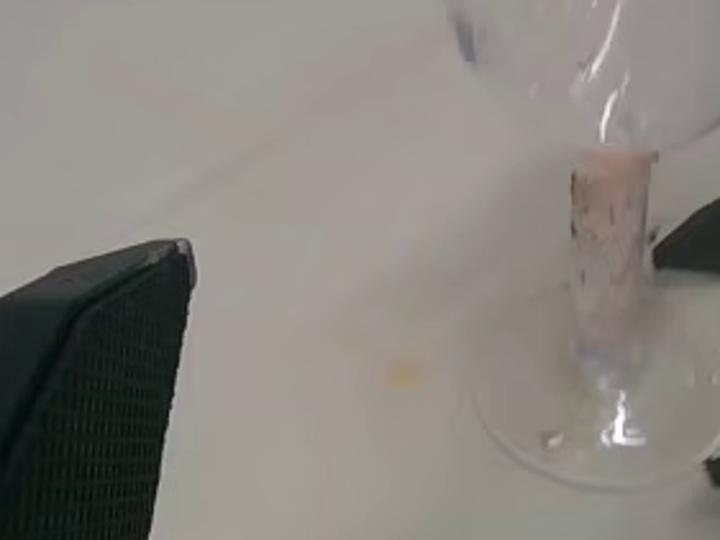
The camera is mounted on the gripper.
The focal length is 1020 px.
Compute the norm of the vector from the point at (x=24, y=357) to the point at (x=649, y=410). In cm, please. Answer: Going straight from the point at (x=24, y=357) to the point at (x=649, y=410) covers 19.8 cm.
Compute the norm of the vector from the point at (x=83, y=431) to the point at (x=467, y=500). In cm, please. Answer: Going straight from the point at (x=83, y=431) to the point at (x=467, y=500) covers 17.0 cm.
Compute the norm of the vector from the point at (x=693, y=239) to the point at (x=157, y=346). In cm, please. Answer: Going straight from the point at (x=693, y=239) to the point at (x=157, y=346) covers 21.0 cm.
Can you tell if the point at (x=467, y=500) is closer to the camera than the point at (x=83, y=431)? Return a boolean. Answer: False
